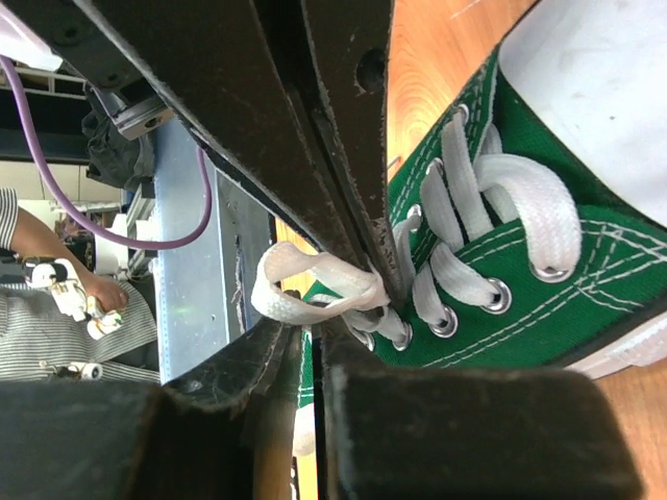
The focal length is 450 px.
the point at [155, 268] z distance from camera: 813 mm
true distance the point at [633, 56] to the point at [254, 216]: 321 mm
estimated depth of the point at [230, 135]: 85 mm
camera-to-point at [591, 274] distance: 106 mm
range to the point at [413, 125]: 212 mm
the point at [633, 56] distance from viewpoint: 91 mm
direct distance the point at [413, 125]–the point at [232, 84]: 150 mm
